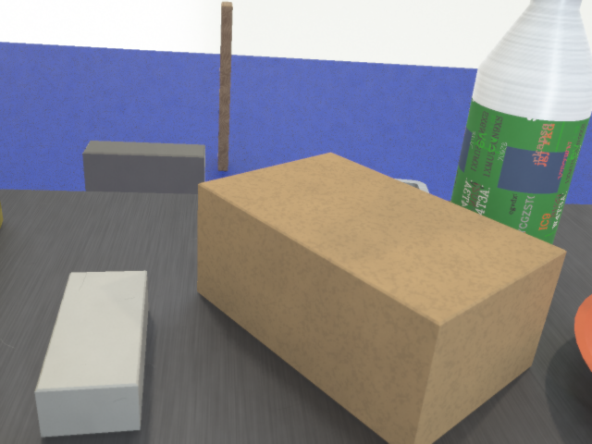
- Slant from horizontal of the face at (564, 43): 61°
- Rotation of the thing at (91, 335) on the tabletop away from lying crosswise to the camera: 80°
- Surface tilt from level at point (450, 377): 90°
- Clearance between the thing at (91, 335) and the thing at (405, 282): 3 centimetres
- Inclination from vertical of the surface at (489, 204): 0°
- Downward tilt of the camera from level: 26°
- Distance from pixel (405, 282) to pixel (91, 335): 14 centimetres
